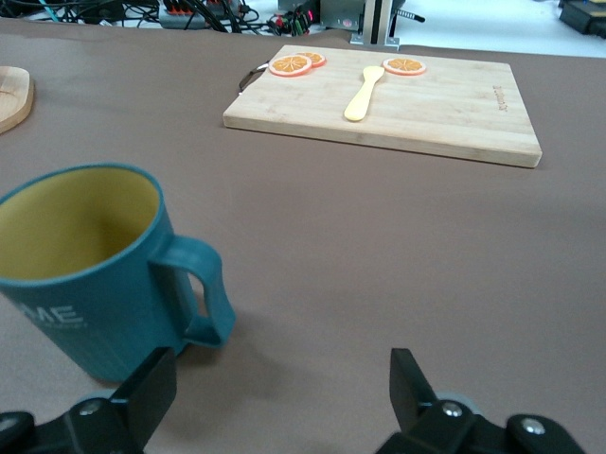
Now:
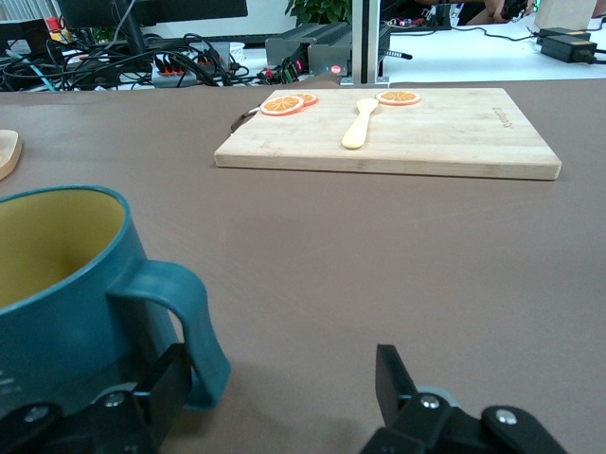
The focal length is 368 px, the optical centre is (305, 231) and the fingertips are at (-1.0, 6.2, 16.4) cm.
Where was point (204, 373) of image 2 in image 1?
[217, 321]
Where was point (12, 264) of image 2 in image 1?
[62, 228]
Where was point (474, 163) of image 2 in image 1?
[464, 146]
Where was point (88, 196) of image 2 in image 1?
[125, 176]
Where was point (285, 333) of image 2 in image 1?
[280, 290]
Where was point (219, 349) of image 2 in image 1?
[227, 301]
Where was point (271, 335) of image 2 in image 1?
[268, 291]
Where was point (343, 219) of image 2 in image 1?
[338, 191]
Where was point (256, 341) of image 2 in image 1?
[255, 295]
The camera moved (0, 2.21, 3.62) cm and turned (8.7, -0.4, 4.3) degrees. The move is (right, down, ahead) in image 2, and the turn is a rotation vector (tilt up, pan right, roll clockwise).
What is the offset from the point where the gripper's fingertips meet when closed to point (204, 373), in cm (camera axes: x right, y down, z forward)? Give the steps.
In image 1: (217, 321)
Lens distortion: small
With the camera's turn undone = (217, 321) rotated by (-8.7, 0.4, -4.3) degrees = (225, 389)
Disparity in x = 225 − 204 = 21 px
Pixels from centre = 225 − 305 = -80 px
Depth = (focal length × move right − pixels from centre × move ahead) / disparity = (368 × 0 − (-80) × 3.62) / 21 = (0 − (-289.6)) / 21 = 289.6 / 21 = 13.8 cm
Right of the camera = (x − centre x) × depth / focal length = (204 − 305) × 13.8 / 368 = -3.8 cm
Down from the camera = (y − centre y) × depth / focal length = (373 − 231) × 13.8 / 368 = 5.3 cm
From the fingertips = (right, down, depth) − fingertips = (-3.8, 5.3, 13.8) − (-1.0, 6.2, 16.4) = (-2.8, -0.9, -2.6) cm
Between the fingers? maybe
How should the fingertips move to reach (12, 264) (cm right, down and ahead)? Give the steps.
In image 1: (62, 228)
Lens distortion: small
With the camera's turn undone = (62, 228) rotated by (-8.7, 0.4, -4.3) degrees = (65, 303)
Disparity in x = 65 − 12 = 53 px
Pixels from centre = 65 − 305 = -240 px
Depth = (focal length × move right − pixels from centre × move ahead) / disparity = (368 × 0 − (-240) × 3.62) / 53 = (0 − (-868.8)) / 53 = 868.8 / 53 = 16.4 cm
Right of the camera = (x − centre x) × depth / focal length = (12 − 305) × 16.4 / 368 = -13.1 cm
Down from the camera = (y − centre y) × depth / focal length = (264 − 231) × 16.4 / 368 = 1.5 cm
From the fingertips = (right, down, depth) − fingertips = (-13.1, 1.5, 16.4) − (-1.0, 6.2, 16.4) = (-12.1, -4.7, 0.0) cm
Between the fingers? no
